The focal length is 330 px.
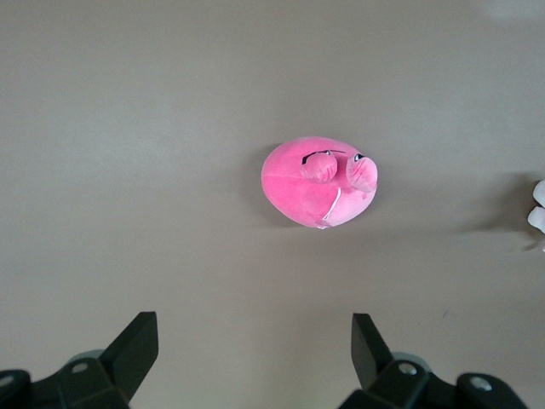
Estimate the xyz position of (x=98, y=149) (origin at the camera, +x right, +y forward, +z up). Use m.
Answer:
(-0.324, 0.602, 0.108)

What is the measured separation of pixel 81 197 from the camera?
0.611 m

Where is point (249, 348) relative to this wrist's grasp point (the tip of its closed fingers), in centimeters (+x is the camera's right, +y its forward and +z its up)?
(-4.3, 50.7, -22.3)

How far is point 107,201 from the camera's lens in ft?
2.019

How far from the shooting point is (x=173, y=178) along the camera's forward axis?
0.616 metres

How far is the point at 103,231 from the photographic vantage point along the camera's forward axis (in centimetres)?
62.2

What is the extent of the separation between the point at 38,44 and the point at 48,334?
1.772 feet

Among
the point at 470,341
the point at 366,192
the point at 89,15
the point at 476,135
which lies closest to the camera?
the point at 366,192

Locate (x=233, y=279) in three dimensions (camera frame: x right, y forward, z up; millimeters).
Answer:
(-81, 649, -141)

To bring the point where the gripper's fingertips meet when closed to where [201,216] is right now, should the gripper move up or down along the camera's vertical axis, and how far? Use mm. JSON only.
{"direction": "up", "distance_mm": 47}

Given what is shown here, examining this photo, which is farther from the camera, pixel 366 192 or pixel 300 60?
pixel 300 60

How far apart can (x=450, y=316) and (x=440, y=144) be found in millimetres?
355

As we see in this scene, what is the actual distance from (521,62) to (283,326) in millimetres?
685

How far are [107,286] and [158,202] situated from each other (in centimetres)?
19.6

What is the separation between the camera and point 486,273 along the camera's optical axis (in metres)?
0.673

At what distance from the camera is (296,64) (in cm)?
60.0

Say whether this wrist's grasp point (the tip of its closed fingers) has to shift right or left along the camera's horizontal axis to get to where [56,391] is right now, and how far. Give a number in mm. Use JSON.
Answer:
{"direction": "left", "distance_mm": 58}

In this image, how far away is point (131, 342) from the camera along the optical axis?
0.125m

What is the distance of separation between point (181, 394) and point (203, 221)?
36.8 centimetres

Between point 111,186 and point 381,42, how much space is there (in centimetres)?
56.7

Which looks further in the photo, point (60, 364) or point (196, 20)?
point (60, 364)

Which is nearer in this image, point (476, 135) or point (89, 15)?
point (89, 15)

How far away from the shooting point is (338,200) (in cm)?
49.5

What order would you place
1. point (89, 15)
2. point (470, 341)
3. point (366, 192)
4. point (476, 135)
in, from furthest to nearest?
point (470, 341)
point (476, 135)
point (89, 15)
point (366, 192)

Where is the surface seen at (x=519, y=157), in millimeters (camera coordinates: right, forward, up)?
(482, 644, 100)

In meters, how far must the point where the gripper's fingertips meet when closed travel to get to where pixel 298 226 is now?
0.480

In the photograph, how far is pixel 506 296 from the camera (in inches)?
26.86
